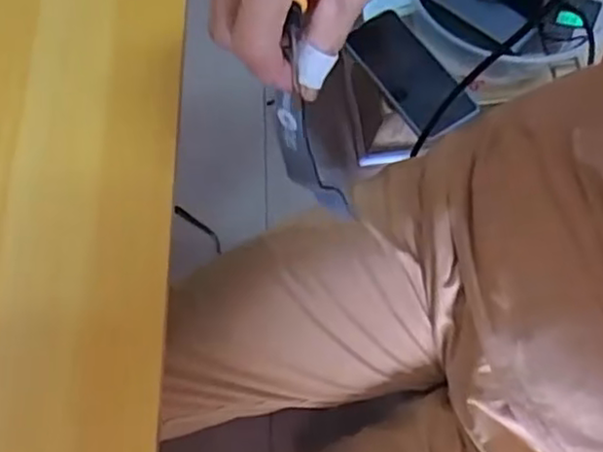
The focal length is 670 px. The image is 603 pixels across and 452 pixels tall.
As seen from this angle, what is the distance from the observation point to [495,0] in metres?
0.748

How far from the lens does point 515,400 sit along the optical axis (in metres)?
0.423

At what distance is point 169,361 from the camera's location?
0.485 metres

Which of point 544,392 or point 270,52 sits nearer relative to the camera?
point 270,52

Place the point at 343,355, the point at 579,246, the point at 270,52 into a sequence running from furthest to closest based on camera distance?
the point at 343,355 → the point at 579,246 → the point at 270,52

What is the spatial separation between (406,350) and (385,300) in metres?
0.039

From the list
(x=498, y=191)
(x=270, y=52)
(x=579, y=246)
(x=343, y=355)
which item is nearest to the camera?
(x=270, y=52)

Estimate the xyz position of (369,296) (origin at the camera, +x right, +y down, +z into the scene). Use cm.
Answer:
(4.6, 4.9, 48.9)

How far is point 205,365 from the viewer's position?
0.492 metres

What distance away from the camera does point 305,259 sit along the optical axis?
0.488m

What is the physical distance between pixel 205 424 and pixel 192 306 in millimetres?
103

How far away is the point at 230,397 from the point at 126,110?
0.738ft

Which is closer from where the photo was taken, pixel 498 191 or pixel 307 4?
pixel 307 4

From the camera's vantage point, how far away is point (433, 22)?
76.0 centimetres

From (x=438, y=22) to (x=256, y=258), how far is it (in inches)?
16.28

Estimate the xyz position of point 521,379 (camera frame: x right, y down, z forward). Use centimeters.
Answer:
(12.6, 8.7, 41.5)

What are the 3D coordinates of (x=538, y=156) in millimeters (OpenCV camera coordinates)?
(135, -41, 400)

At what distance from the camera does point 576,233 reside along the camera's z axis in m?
0.377

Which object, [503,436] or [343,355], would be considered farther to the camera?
[343,355]

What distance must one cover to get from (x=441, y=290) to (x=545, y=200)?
9.8cm

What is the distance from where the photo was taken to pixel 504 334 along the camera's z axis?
422 millimetres

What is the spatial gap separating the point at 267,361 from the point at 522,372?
0.175 meters

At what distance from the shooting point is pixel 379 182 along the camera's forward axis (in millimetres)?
527
